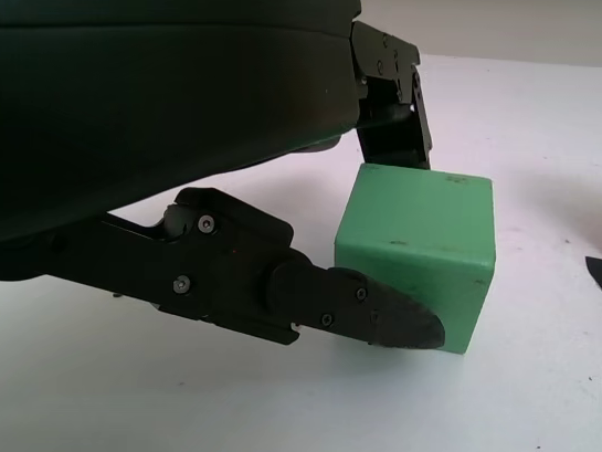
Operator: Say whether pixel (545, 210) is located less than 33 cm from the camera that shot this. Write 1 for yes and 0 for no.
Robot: 1
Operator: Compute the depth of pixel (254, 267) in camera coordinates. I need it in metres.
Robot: 0.092 m
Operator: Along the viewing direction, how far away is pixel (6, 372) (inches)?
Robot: 5.9 in
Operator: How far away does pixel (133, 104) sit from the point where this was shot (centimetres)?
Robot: 5.3 cm
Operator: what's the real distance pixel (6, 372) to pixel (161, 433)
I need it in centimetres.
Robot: 6.3 cm
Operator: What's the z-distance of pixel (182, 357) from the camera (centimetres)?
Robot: 15.5 cm
